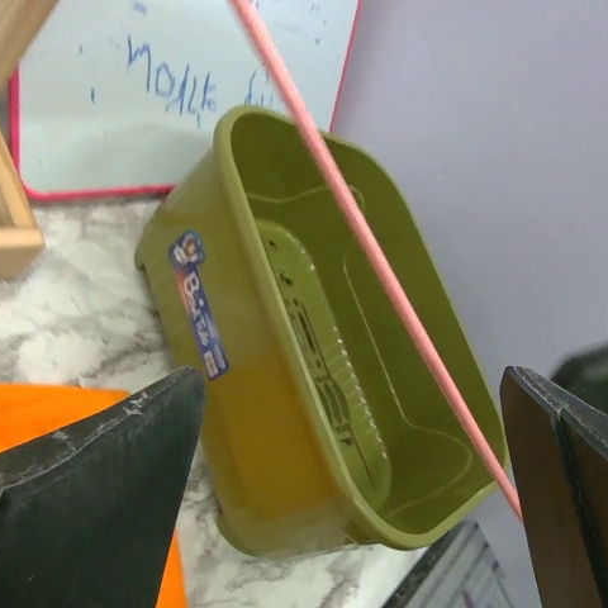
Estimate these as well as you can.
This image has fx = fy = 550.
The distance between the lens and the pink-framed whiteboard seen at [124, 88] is eighteen inches.
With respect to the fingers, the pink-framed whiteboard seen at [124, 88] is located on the left.
